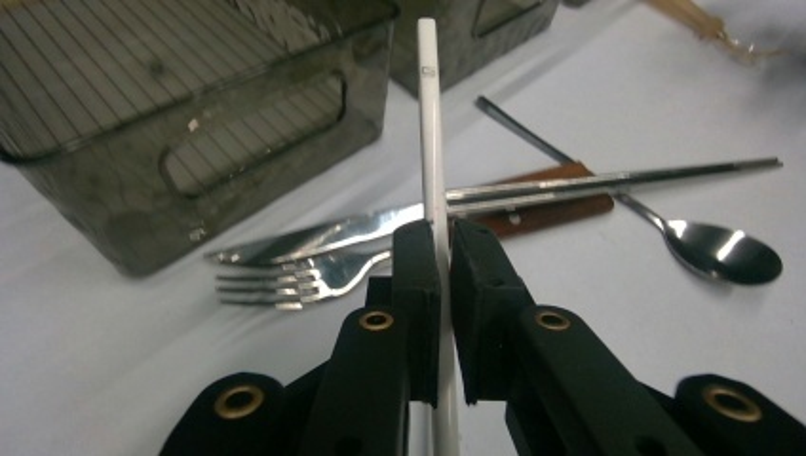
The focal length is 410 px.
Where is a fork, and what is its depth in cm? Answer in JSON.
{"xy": [314, 280], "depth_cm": 18.8}
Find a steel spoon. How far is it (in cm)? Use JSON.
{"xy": [727, 255], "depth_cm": 20.9}
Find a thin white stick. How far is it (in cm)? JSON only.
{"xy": [443, 417], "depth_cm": 8.3}
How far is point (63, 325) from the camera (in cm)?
16.9
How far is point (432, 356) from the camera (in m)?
0.078
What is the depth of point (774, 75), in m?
0.322
